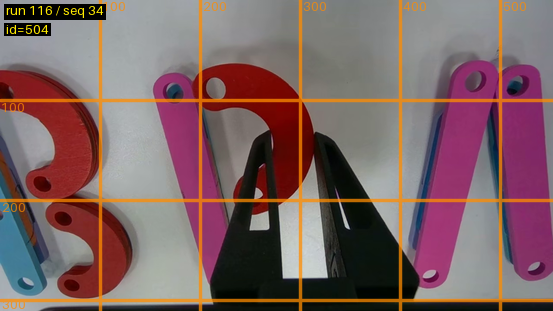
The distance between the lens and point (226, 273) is 7 cm.
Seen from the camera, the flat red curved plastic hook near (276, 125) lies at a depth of 13 cm.
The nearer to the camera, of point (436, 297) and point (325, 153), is point (325, 153).
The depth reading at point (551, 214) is 16 cm.
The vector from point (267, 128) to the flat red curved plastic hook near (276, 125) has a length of 2 cm.
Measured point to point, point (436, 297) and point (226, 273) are 18 cm apart.
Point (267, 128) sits 15 cm from the camera.
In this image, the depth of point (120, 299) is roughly 19 cm.
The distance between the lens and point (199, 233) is 16 cm.
